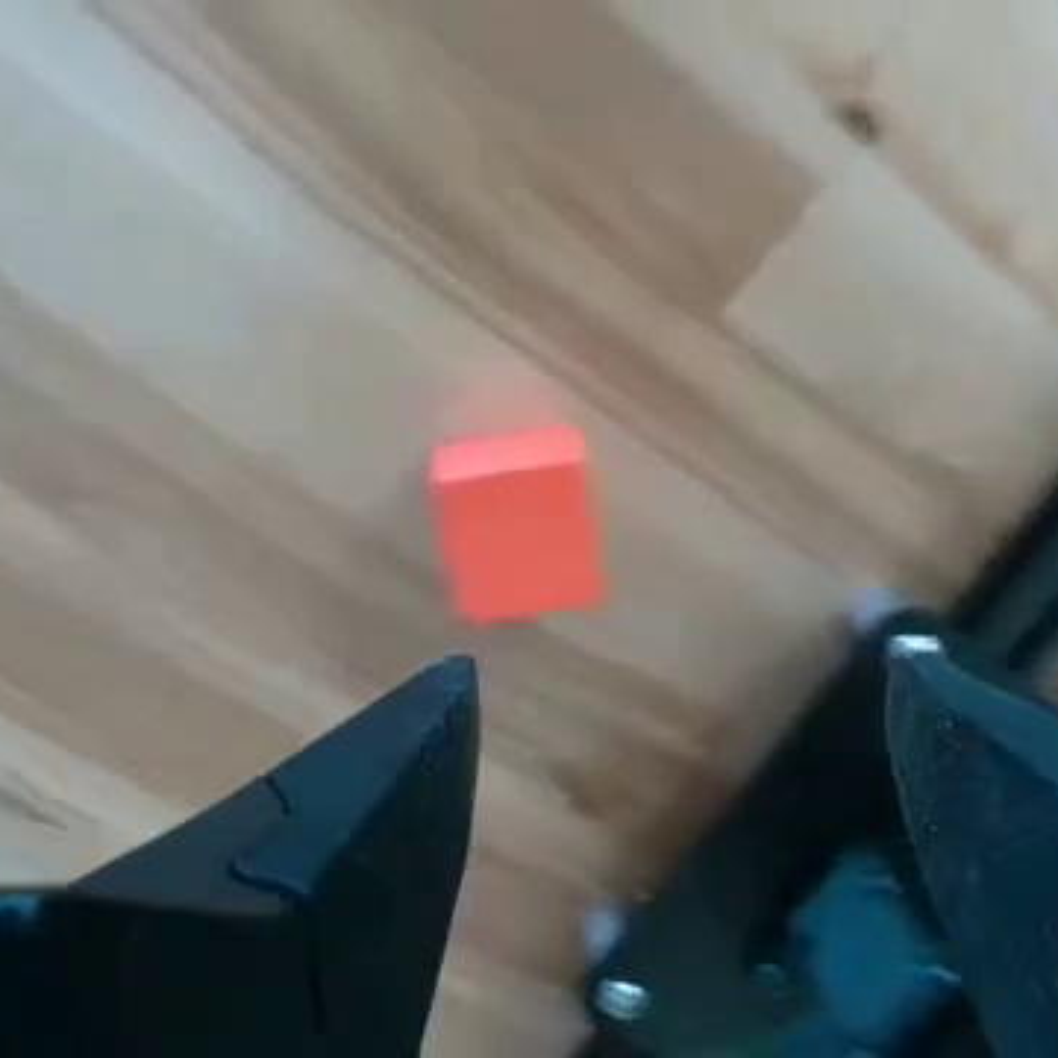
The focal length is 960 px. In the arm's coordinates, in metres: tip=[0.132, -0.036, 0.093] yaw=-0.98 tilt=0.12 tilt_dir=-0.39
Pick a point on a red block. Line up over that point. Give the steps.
Red block: at (521, 527)
Spot straight below the gripper: (604, 474)
Error right in the picture ~ -0.018 m
Error up in the picture ~ -0.002 m
Picture right, in the arm's axes = (cos(yaw), sin(yaw)) = (cos(-0.98), sin(-0.98)) = (0.557, -0.830)
Picture up, in the arm's axes = (-sin(yaw), cos(yaw)) = (0.830, 0.557)
Move = error right * picture right + error up * picture up = -0.018 * (0.557, -0.830) + (-0.002) * (0.830, 0.557) = (-0.012, 0.014) m
Target = tip + move = (0.132, -0.036) + (-0.012, 0.014) = (0.120, -0.022) m
Distance to move = sqrt((-0.012)**2 + 0.014**2) = 0.018 m
Already lined up (within 0.02 m)? 0.018 < 0.02, so yes
